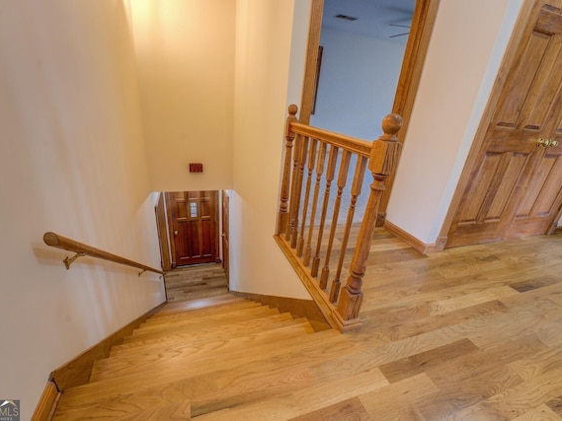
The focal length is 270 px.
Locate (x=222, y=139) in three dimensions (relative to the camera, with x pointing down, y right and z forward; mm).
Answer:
(-953, -786, 3542)

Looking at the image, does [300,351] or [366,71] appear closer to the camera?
[300,351]

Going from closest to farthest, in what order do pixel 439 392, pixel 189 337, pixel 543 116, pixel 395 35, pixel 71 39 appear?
pixel 439 392, pixel 71 39, pixel 189 337, pixel 543 116, pixel 395 35

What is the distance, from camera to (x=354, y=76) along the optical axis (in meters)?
5.13

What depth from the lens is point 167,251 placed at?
215 inches

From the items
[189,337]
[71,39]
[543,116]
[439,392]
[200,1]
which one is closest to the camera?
[439,392]

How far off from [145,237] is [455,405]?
10.6 ft

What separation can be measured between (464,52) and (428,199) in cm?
102

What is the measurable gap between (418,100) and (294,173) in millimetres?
1211

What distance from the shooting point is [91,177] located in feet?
4.99

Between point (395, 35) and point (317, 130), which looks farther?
point (395, 35)

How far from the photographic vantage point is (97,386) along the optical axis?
1.06 metres

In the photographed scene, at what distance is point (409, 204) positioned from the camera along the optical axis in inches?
90.9

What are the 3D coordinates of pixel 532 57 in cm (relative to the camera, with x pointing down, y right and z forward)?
(-102, 167, 183)

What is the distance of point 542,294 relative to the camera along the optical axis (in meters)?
1.86

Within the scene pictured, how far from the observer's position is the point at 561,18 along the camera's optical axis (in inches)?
70.7

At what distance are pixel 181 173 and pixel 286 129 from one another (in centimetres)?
218

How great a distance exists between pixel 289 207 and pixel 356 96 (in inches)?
166

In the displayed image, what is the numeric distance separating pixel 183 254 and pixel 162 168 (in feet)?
9.34

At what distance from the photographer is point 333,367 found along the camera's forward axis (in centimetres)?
116

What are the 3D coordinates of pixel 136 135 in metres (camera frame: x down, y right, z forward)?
(-0.79, -1.52, 2.76)

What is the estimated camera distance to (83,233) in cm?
138

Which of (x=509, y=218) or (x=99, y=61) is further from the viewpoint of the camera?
(x=509, y=218)
